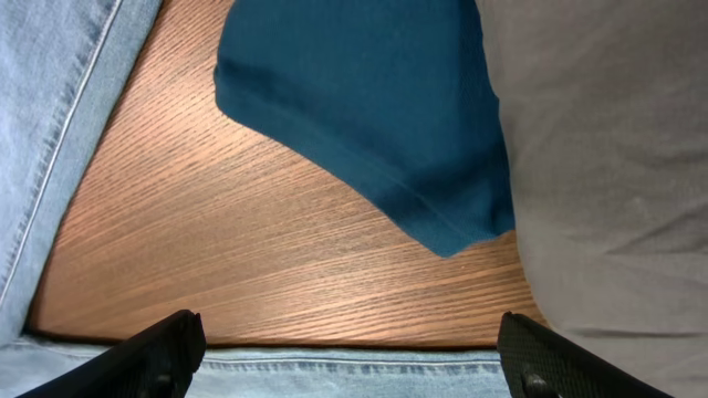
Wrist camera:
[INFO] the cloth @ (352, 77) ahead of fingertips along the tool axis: 105 mm
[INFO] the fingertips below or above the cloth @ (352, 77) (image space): below
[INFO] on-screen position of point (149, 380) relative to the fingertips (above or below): below
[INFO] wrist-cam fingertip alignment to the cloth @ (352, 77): right by 0 mm / up by 52 mm
